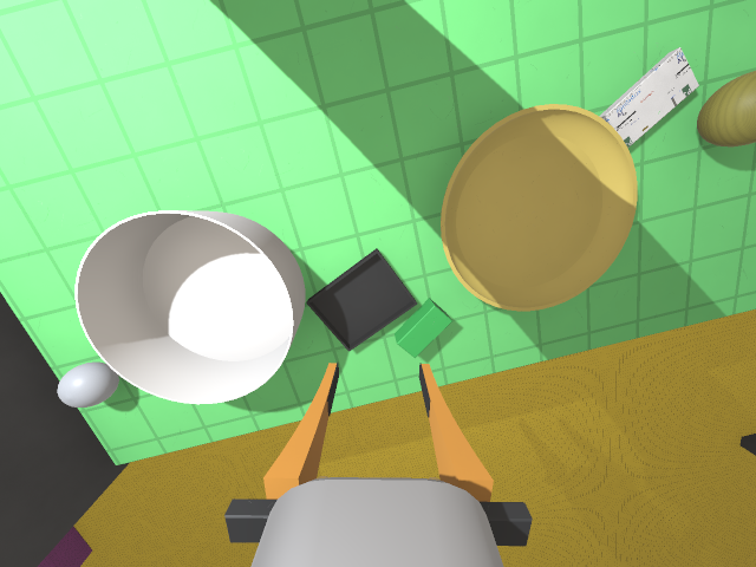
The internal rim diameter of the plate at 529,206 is 17.8 centimeters.
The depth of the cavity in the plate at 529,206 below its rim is 1.6 centimeters.
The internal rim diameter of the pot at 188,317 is 16.0 centimeters.
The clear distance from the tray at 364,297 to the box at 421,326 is 0.9 centimeters.
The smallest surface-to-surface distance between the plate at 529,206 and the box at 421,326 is 3.2 centimeters.
